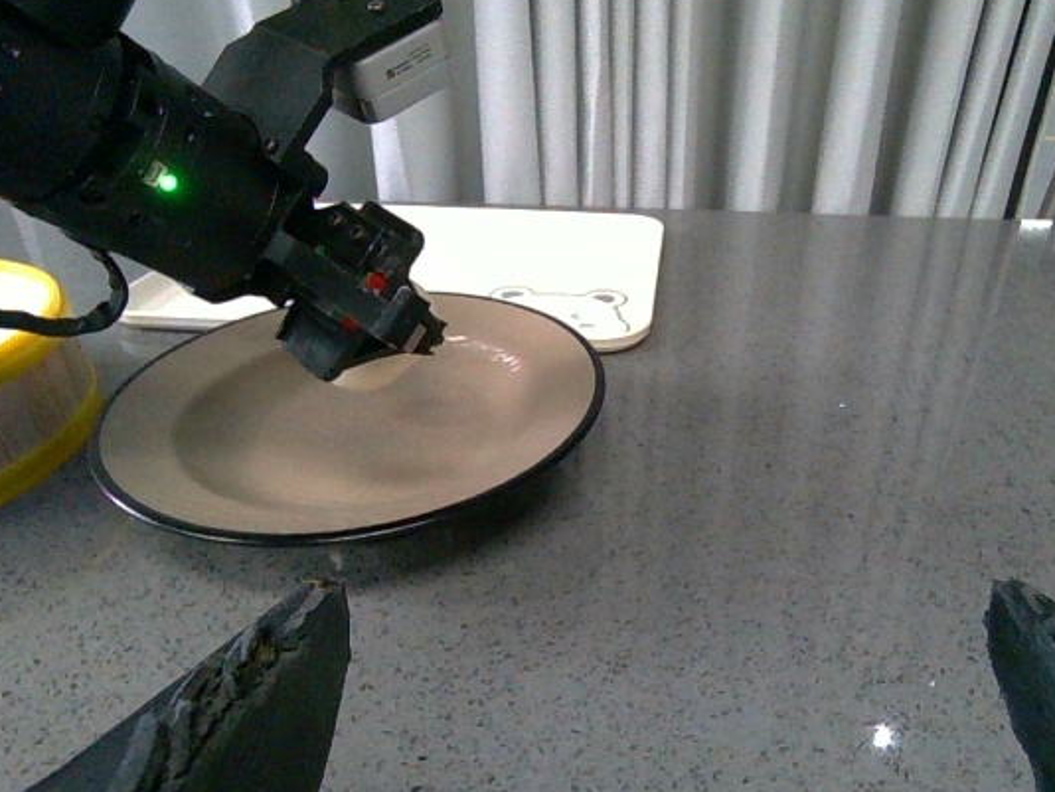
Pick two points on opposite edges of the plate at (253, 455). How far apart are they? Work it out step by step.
Real size ≈ 21.1 cm
Opposite edges: (92, 451), (602, 393)
Size in the image = √((602 − 92)² + (451 − 393)²) = 513 px
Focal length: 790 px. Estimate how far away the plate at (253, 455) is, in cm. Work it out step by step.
Depth = focal length × real size / size in the image = 790 × 21.1 / 513 = 32.5 cm
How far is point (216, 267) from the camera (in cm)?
26.2
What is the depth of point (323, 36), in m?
0.26
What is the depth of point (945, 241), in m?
0.70
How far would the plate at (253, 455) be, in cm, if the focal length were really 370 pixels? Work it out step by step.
Depth = focal length × real size / size in the image = 370 × 21.1 / 513 = 15.2 cm
